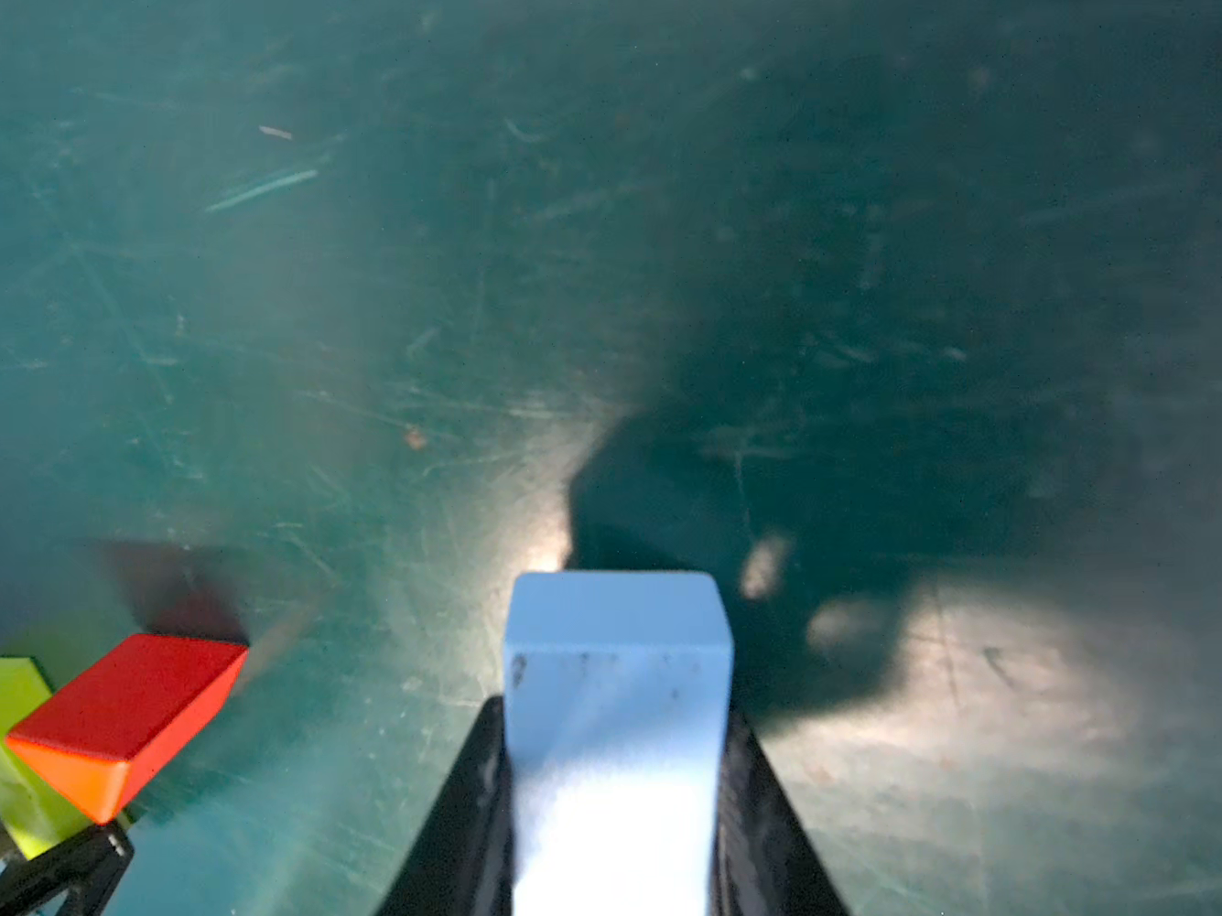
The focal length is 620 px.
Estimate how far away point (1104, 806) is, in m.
0.08
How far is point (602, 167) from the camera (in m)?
0.07
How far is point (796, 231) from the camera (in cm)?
6.9
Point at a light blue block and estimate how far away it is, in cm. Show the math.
Location: (619, 642)
Edges: (513, 774), (718, 774)
Apparent span = 718 - 513 = 205 px
Physical span ~ 2.6 cm
Distance from the camera = focal length * physical span / apparent span = 620 * 2.6 / 205 = 7.9 cm
